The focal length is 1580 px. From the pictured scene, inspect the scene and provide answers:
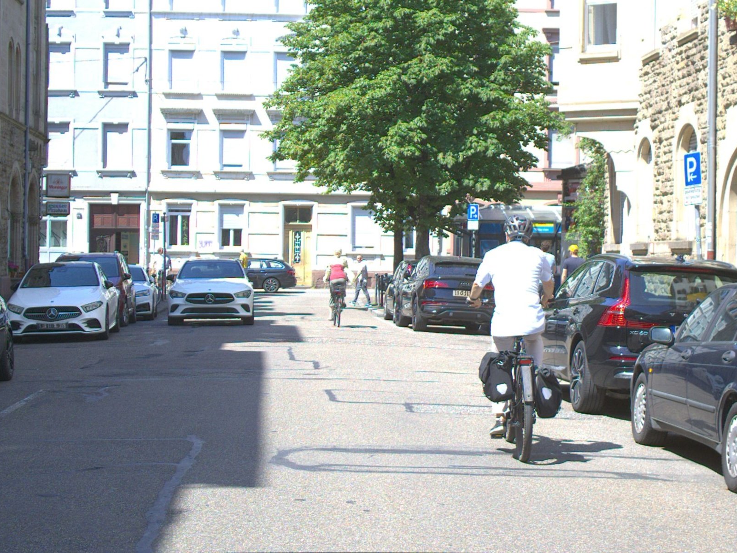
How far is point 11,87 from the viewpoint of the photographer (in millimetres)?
44054

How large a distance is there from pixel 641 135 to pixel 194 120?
41.3 meters

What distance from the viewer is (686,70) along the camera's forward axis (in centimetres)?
2928

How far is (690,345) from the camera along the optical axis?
1245 cm

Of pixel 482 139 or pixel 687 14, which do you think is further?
pixel 482 139

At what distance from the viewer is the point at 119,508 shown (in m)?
9.34

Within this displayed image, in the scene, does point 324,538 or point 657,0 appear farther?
point 657,0

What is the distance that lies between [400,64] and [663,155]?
45.6ft

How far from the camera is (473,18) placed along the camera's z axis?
42130 mm

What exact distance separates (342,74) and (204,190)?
92.5 ft

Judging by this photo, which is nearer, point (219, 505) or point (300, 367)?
point (219, 505)

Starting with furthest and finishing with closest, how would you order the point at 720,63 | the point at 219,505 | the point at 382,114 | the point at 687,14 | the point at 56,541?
the point at 382,114 > the point at 687,14 > the point at 720,63 > the point at 219,505 > the point at 56,541

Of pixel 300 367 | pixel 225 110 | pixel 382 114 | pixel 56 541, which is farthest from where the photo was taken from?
pixel 225 110

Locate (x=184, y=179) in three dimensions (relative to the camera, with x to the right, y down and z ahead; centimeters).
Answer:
(-835, -434, 7124)

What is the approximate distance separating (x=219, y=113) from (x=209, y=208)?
168 inches

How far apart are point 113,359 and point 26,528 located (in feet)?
46.9

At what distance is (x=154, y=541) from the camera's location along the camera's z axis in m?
8.22

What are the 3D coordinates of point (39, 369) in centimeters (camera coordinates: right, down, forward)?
(-442, 124, 2112)

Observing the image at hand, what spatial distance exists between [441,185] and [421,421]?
29.3 m

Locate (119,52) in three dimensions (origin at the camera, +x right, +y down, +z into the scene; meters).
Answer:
(-11.26, -10.06, 71.05)

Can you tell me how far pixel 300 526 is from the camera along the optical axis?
28.6 feet

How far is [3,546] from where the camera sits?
811 centimetres

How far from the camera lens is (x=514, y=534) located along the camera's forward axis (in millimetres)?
8760
